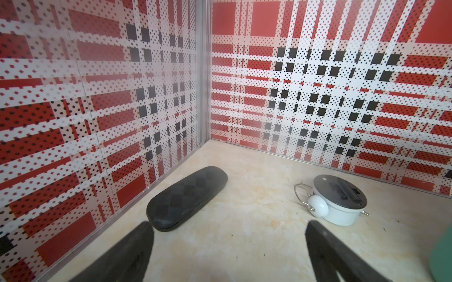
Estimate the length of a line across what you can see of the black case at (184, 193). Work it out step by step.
True size ≈ 6.2 cm
Edges: (176, 182), (197, 211)
Apparent size = √((197 - 176)² + (211 - 182)²) = 36 px
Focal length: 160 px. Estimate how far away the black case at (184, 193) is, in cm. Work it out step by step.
Distance from the camera = focal length × true size / apparent size = 160 × 6.2 / 36 = 27.6 cm
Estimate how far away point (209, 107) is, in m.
0.554
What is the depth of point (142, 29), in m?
0.296
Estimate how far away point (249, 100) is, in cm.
50.9
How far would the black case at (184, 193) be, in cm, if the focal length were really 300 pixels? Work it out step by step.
Distance from the camera = focal length × true size / apparent size = 300 × 6.2 / 36 = 51.7 cm
